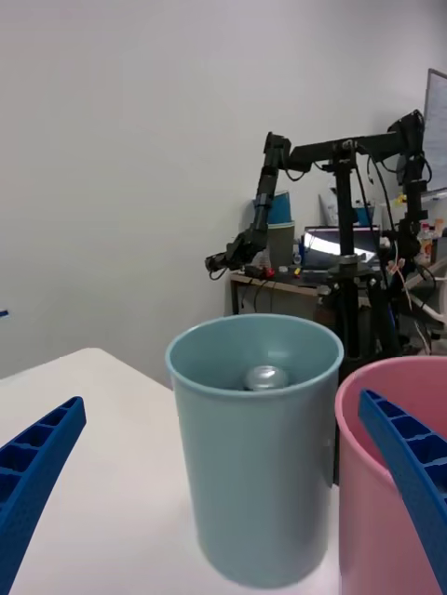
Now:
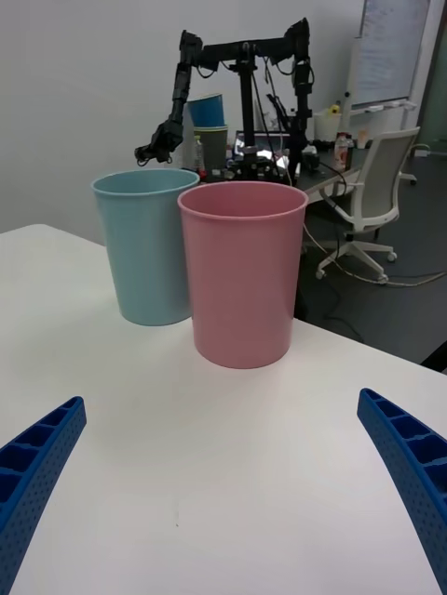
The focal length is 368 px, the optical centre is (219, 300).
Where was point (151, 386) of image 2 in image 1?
out of view
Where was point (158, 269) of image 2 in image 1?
[275, 503]
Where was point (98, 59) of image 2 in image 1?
[166, 165]
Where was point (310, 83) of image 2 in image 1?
[425, 180]
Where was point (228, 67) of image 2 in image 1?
[321, 167]
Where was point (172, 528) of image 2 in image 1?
out of view
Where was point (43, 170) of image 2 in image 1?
[103, 276]
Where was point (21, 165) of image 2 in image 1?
[82, 271]
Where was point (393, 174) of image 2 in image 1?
out of view
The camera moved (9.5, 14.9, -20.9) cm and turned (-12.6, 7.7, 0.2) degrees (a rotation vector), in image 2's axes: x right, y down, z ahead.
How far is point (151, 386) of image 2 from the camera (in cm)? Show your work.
In image 1: out of view, so can't triangulate
Depth by eye ≈ 48.6 cm
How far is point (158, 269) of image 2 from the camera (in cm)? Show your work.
In image 1: (275, 503)
Lens distortion: small
Corrected for the turn = (275, 503) rotated by (12.6, -7.7, -0.2) degrees = (223, 406)
Parallax in y = 406 - 269 = 137 px
Pixels from centre = 406 - 300 = 106 px
Depth = (focal length * move down - pixels from centre * move ahead) / parallax = (368 * 14.9 - 106 * (-20.9)) / 137 = (5483.2 - (-2215.4)) / 137 = 7698.6 / 137 = 56.2 cm
